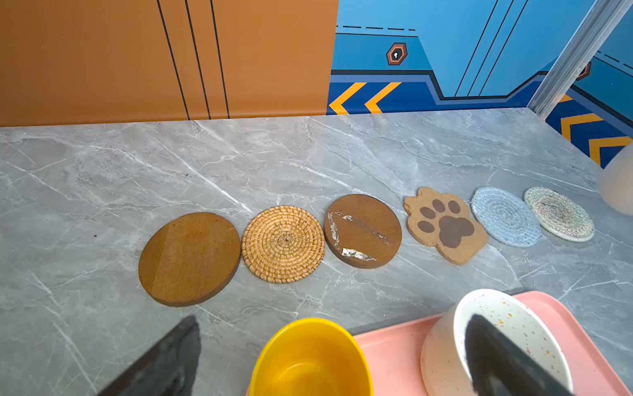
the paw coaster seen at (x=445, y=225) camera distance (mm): 399
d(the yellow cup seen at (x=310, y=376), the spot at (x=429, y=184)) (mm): 327
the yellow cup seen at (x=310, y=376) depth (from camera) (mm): 276
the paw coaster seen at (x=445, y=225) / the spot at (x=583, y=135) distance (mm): 536
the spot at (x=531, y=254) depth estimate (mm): 388
